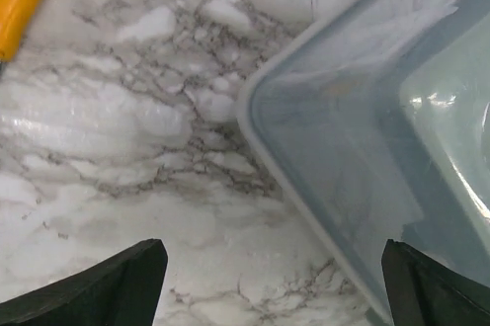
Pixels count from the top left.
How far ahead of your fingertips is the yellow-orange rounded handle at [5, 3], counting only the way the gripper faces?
147 mm
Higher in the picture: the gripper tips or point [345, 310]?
the gripper tips
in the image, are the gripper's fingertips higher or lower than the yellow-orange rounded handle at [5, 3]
lower
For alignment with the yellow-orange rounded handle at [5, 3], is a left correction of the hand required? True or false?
true
